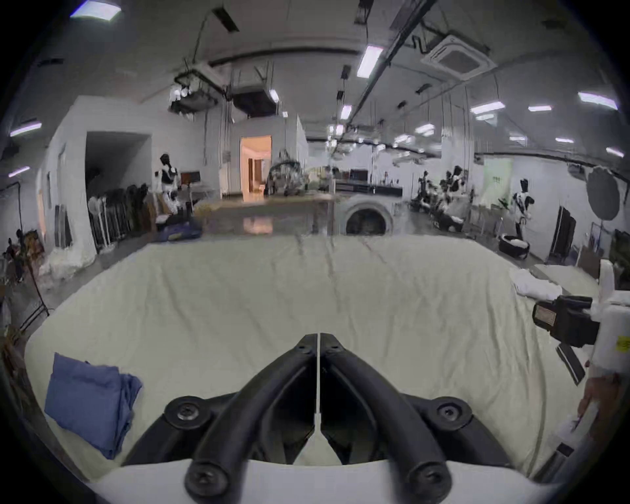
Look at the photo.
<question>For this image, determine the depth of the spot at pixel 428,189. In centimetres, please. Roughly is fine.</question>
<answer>About 582 cm.</answer>
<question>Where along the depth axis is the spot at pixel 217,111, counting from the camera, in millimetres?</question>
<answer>About 4347 mm.</answer>
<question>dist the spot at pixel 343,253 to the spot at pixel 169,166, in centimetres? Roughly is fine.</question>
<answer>About 383 cm.</answer>
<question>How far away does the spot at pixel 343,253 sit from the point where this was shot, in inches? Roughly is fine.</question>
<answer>About 29 in.</answer>
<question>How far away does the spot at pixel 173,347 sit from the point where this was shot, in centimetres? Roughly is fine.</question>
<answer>About 26 cm.</answer>
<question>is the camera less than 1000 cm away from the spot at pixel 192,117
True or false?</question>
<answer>True.</answer>
